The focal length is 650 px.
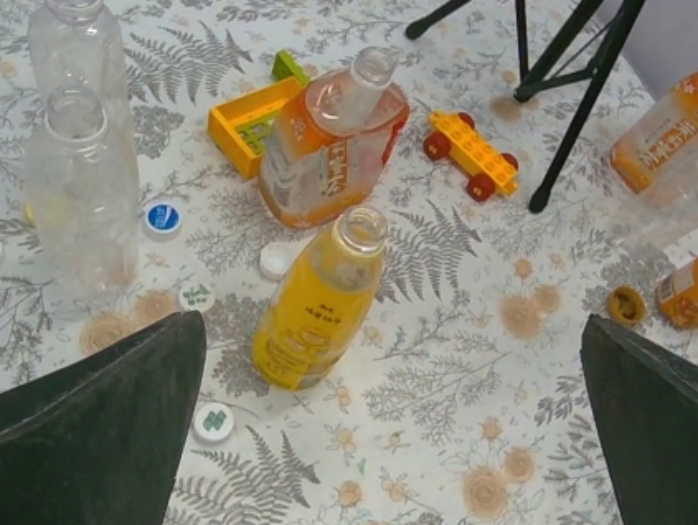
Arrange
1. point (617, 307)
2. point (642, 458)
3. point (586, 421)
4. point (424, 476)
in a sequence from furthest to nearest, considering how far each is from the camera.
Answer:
point (617, 307) > point (586, 421) > point (424, 476) > point (642, 458)

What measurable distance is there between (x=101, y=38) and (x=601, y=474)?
1.740 feet

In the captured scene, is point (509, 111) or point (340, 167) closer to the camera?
point (340, 167)

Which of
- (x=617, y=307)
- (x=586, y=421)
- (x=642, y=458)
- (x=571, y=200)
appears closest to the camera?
(x=642, y=458)

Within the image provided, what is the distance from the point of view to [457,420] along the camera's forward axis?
0.555 m

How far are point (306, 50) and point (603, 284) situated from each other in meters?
0.406

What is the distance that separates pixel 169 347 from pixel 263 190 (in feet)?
1.478

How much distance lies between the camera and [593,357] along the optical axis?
14.1 centimetres

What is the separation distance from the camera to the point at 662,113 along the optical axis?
0.662 metres

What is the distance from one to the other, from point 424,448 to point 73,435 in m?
0.471

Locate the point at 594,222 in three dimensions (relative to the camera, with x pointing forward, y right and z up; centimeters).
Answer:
(70.3, 27.5, 4.5)

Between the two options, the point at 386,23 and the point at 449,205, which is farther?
the point at 386,23

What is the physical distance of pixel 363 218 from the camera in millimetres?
364

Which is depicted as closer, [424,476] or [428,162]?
[424,476]

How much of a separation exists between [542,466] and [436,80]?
432mm

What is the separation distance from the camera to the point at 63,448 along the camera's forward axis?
0.092 metres

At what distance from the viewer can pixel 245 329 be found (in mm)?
543

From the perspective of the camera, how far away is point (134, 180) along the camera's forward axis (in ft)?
1.373

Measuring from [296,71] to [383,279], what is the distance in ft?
0.738

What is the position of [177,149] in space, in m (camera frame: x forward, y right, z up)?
(0.603, -0.156, 0.103)

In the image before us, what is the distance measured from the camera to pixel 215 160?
60.8cm

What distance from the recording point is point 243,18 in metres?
0.697

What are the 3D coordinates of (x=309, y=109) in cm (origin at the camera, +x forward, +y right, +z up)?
(47.5, -2.8, 11.1)
